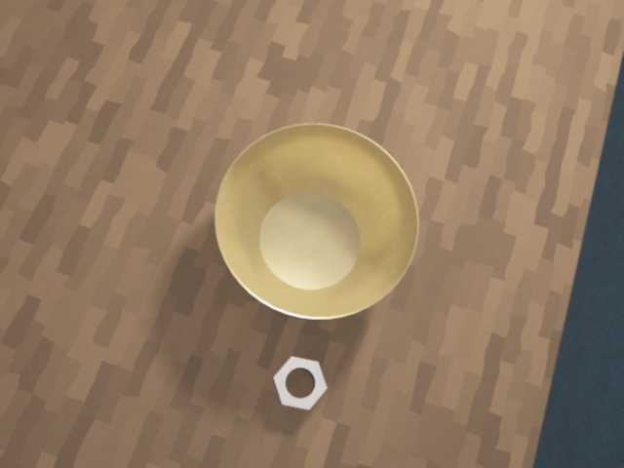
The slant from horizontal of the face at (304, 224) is 0°.
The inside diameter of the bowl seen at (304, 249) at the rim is 0.160 m.
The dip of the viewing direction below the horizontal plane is 73°.
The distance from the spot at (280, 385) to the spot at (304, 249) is 0.122 m.
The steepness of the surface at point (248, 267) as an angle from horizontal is 51°.
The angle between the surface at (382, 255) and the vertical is 38°.
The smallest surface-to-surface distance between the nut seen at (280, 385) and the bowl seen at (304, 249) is 0.036 m.
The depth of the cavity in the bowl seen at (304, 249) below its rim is 0.068 m.
